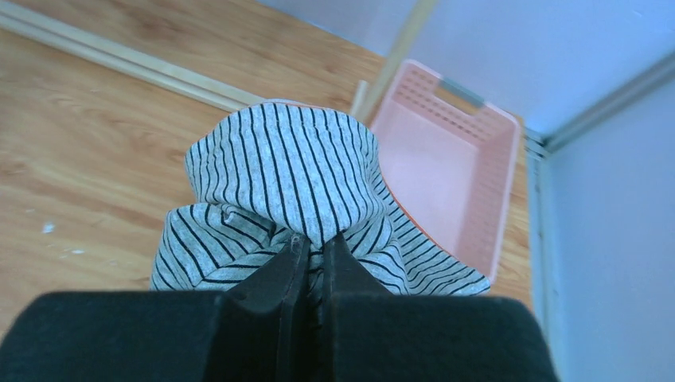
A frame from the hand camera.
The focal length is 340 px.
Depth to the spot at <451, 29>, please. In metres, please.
Its depth is about 0.566 m.
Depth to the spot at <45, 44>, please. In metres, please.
Its depth is about 0.453 m.
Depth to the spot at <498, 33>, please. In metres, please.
Its depth is about 0.552 m.
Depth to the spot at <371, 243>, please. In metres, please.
Its depth is about 0.143 m.
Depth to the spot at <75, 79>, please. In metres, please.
Its depth is about 0.444 m.
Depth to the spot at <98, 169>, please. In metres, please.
Its depth is about 0.405 m.
